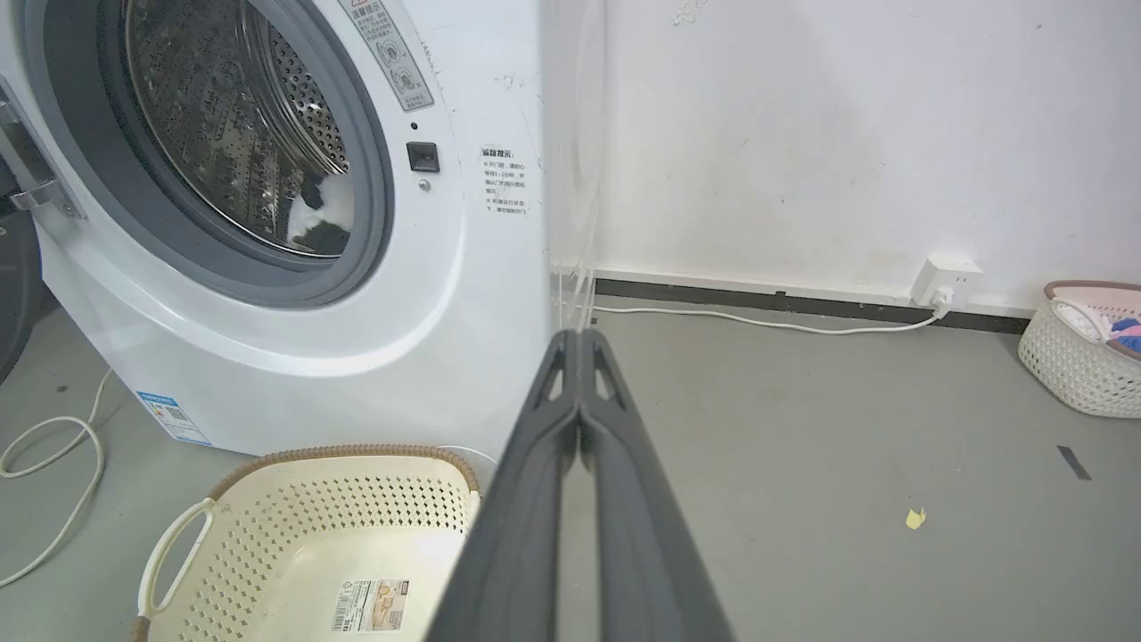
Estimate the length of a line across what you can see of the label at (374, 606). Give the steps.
Real span ≈ 8.4 cm
Opposite edges: (336, 606), (406, 606)
Span in pixels = 406 - 336 = 70 px
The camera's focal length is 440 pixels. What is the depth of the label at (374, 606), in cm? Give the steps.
Distance = focal length · real span / span in pixels = 440 · 8.4 / 70 = 52.8 cm
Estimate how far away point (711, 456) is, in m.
0.678
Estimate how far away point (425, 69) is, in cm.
29.2
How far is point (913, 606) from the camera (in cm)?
50.3
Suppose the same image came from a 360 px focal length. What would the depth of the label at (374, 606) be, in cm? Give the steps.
Distance = focal length · real span / span in pixels = 360 · 8.4 / 70 = 43.2 cm
